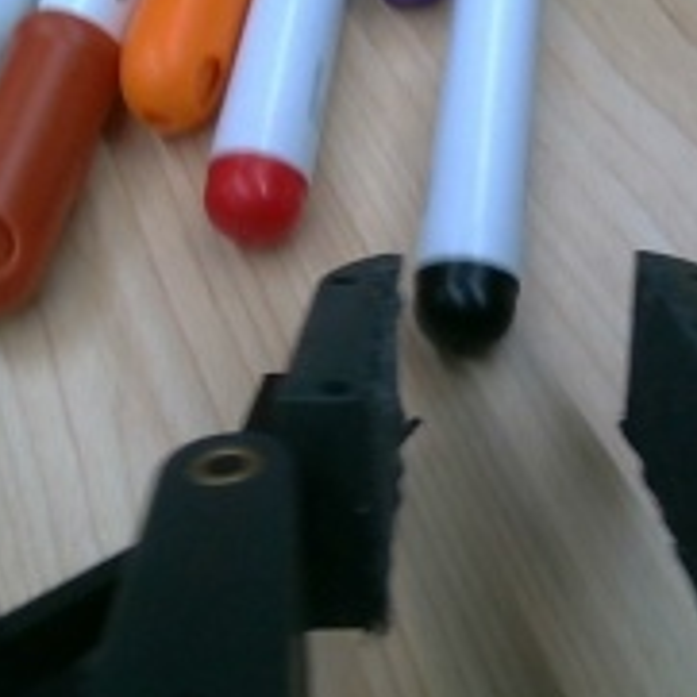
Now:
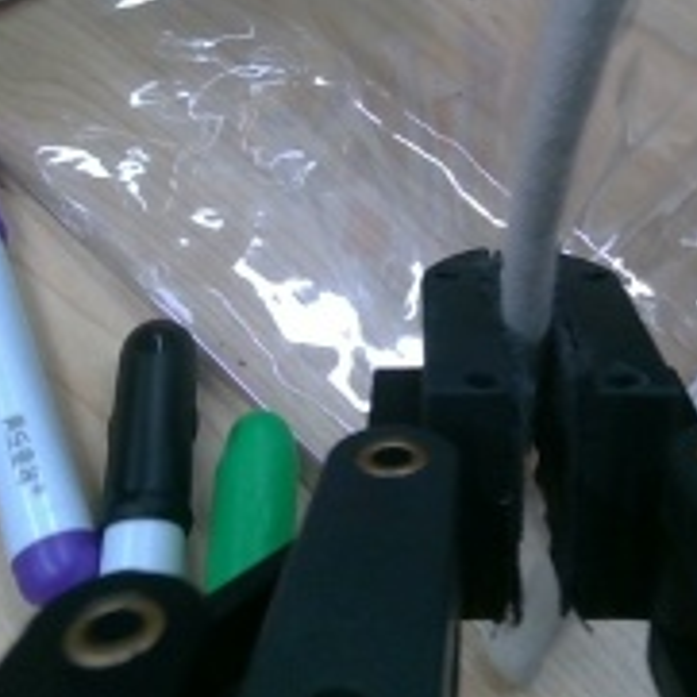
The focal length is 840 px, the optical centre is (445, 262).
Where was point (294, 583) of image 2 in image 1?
on the gripper
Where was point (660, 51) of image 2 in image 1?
out of view
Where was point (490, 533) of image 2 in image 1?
on the gripper
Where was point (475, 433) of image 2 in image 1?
on the gripper
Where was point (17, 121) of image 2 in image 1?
out of view
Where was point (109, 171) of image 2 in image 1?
out of view
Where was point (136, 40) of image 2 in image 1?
out of view
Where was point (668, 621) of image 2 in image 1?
on the gripper
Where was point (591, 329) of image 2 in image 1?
on the gripper
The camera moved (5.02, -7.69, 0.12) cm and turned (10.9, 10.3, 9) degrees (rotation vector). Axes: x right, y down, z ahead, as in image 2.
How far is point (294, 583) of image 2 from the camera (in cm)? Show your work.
In image 1: it moves with the camera, so can't triangulate
Depth: about 5.6 cm
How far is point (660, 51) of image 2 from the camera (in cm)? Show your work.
In image 1: out of view, so can't triangulate
Depth: about 28.4 cm
